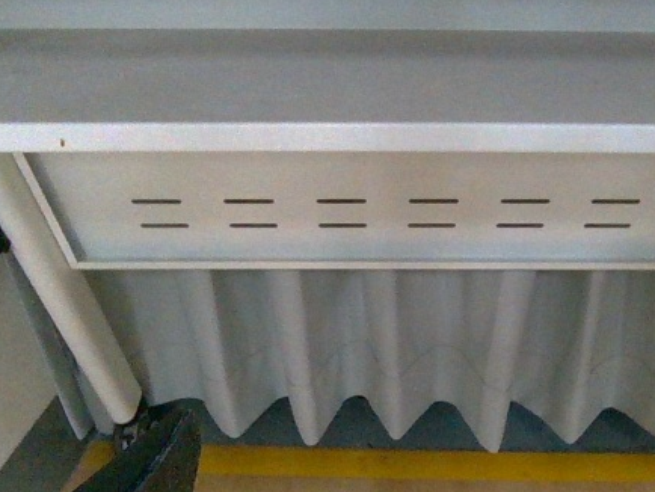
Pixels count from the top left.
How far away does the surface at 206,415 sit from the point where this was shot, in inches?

32.8 in

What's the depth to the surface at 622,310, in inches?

27.5 in

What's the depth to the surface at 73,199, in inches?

21.3 in

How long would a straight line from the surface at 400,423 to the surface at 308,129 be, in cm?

47.3 cm

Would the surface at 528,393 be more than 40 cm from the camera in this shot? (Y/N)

Y

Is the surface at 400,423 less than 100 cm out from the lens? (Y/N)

Y

